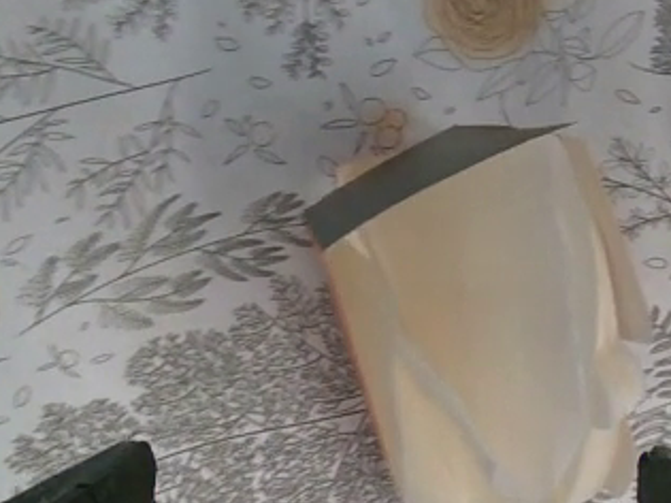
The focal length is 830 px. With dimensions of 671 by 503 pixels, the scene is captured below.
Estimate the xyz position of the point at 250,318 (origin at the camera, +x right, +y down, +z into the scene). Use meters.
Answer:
(-0.029, 0.023, 0.284)

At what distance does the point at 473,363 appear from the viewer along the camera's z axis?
0.174m

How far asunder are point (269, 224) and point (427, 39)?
8.0 cm

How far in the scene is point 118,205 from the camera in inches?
10.90

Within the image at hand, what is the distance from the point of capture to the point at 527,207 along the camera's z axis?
162 mm

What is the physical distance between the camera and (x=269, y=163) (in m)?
0.280

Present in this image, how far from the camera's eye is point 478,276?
0.543 ft

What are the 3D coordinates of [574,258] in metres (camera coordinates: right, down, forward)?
(0.049, 0.001, 0.167)

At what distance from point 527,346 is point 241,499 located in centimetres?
15.2

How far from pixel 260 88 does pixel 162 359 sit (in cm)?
9.5

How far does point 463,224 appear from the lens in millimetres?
161

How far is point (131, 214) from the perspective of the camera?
0.910 ft

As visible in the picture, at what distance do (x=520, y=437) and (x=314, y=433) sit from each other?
113mm

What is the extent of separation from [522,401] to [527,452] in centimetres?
1.9

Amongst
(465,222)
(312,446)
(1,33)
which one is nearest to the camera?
(465,222)

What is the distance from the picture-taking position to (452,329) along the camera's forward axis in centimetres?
16.9

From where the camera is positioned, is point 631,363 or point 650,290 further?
point 650,290

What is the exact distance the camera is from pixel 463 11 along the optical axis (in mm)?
281

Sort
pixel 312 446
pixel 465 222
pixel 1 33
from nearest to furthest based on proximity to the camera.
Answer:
pixel 465 222
pixel 1 33
pixel 312 446

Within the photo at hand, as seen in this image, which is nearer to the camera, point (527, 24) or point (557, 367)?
point (557, 367)

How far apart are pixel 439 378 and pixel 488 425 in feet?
0.072

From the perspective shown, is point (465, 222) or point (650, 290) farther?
point (650, 290)

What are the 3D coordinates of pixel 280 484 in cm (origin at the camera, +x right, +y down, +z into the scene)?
(-2.0, 8.3, 29.0)
